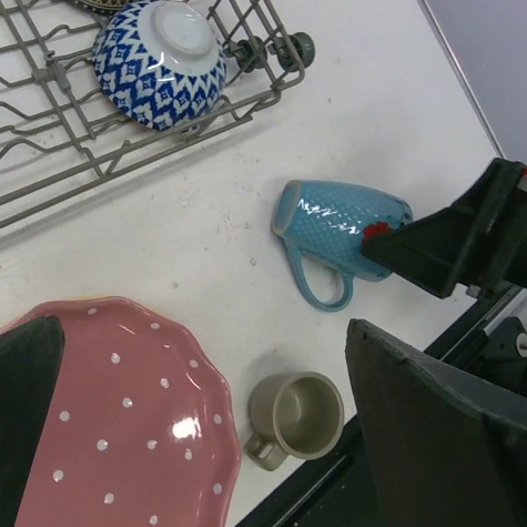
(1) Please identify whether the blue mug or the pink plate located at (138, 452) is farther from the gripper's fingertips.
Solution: The blue mug.
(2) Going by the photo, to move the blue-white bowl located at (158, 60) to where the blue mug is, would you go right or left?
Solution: Right.
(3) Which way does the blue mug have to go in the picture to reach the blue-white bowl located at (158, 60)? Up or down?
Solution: Up.
